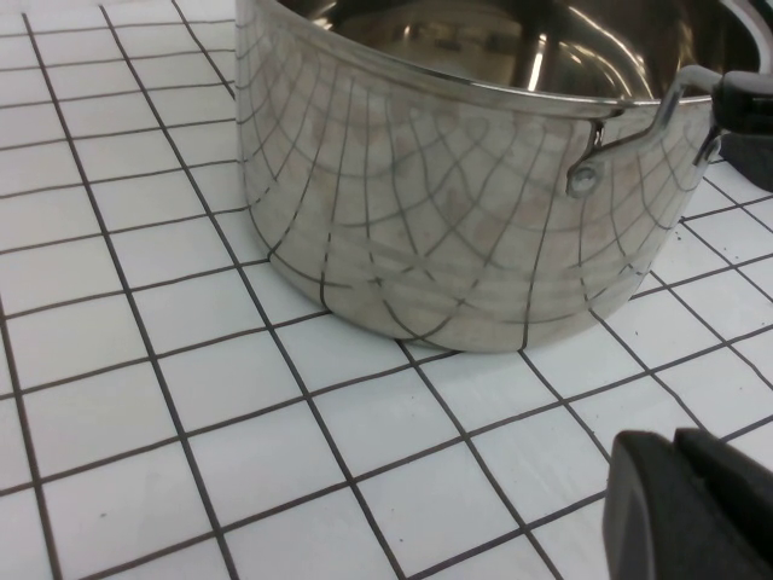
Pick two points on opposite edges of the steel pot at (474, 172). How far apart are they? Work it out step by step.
Real size: about 18.5 cm
Edges: (243, 175), (701, 175)
Apparent size = 701 - 243 = 458 px
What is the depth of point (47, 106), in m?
0.38
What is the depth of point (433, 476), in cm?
26.2
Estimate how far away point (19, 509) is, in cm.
23.0
